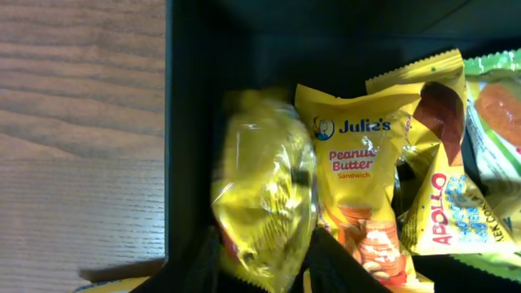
Question: Would sliding the crinkled yellow snack packet located at (264, 187) a little rightward in the image bring it nearer to the green packet located at (496, 115)?
A: yes B: no
Answer: A

Question: Would a hand coming straight in from the right edge of the frame pass the green packet located at (496, 115)'s horizontal position before reaching the crinkled yellow snack packet located at (264, 187)'s?
A: yes B: no
Answer: A

Question: Which gripper side, right or left, should face away from the Apollo packet located at (444, 204) for a sideways push, as the camera sees it?
A: right B: left
Answer: B

Question: In a y-up frame laid over the photo, is the y component of the offset vector from the green packet located at (496, 115) toward the crinkled yellow snack packet located at (264, 187) positive or negative?
A: positive B: negative
Answer: B

